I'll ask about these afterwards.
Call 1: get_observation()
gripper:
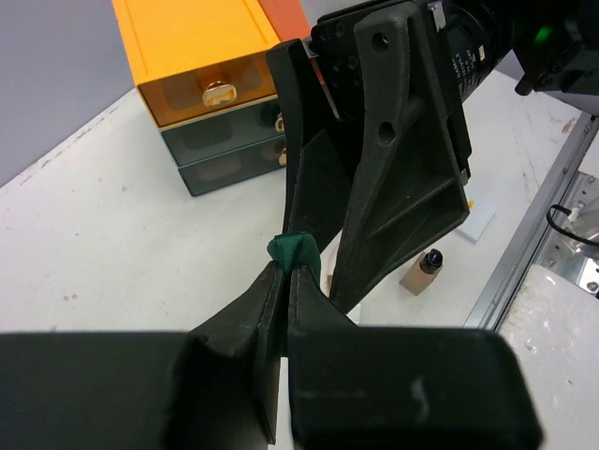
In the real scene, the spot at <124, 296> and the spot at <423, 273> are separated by 40.4 cm, point to point.
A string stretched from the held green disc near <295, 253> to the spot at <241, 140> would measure 40.1 cm.
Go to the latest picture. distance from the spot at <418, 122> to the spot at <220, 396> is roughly 14.0 cm
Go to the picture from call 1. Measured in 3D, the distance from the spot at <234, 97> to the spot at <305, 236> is 33.1 cm.
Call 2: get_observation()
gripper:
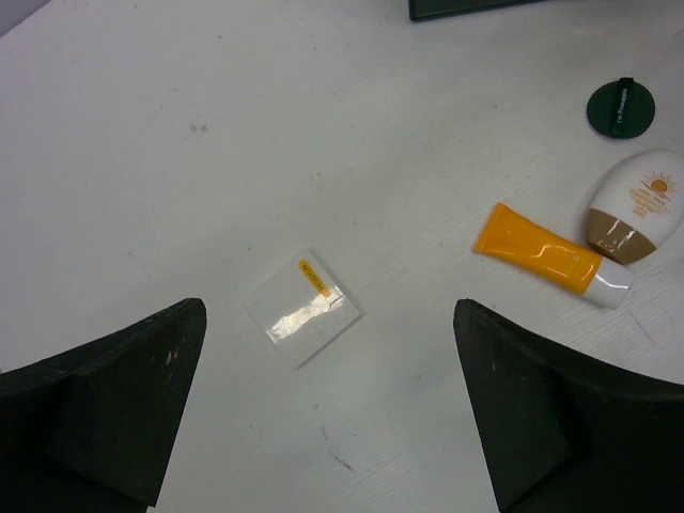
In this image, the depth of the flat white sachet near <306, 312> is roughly 35.9 cm.
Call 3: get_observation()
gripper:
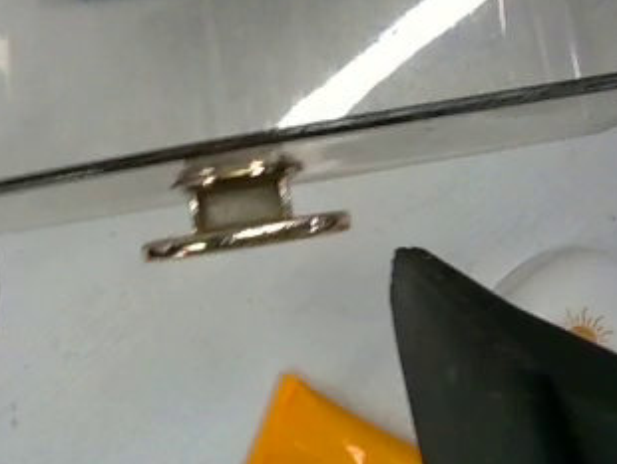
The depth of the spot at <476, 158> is 34.3 cm.
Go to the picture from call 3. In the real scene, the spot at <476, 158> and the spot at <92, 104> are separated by 17.3 cm, point to point.
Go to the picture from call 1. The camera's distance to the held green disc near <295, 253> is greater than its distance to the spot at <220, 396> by 8.2 cm.
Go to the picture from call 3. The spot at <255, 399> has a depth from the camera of 33.8 cm.
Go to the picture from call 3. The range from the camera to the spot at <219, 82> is 34.8 cm.
